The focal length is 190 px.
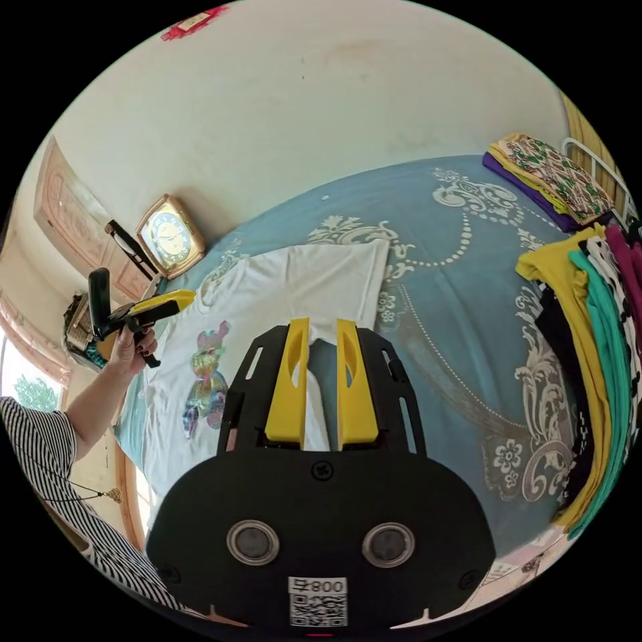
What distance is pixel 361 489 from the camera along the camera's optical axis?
4.0cm

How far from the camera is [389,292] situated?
10.43 inches

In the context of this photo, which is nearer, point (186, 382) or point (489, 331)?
point (489, 331)

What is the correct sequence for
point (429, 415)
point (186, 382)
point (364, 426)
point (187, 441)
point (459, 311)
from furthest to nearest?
1. point (186, 382)
2. point (187, 441)
3. point (459, 311)
4. point (429, 415)
5. point (364, 426)

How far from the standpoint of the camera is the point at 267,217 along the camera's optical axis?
0.600 metres

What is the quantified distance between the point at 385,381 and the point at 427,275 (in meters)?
0.239

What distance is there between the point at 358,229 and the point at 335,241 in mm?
55

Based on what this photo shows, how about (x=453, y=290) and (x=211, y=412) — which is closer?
(x=453, y=290)

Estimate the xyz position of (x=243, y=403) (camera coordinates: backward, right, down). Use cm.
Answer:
(-6.8, -3.2, 3.0)

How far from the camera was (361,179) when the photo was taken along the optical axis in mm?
475

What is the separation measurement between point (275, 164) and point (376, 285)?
1.925 ft

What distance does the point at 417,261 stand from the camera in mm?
270

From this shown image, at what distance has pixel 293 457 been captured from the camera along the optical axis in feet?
0.157

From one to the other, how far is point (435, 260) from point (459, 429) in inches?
9.52

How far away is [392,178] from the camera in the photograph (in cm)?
42.0

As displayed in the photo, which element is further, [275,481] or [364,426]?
[364,426]

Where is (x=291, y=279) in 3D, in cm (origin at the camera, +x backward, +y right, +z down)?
(-36.2, -6.3, -9.5)

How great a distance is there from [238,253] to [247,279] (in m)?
0.184

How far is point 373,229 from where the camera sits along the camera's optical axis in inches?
13.64

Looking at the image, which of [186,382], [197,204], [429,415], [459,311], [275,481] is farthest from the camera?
[197,204]

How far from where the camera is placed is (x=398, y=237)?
0.312 meters

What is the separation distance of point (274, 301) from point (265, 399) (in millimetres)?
302

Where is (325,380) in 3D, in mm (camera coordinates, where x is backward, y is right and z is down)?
(-240, 3, 69)
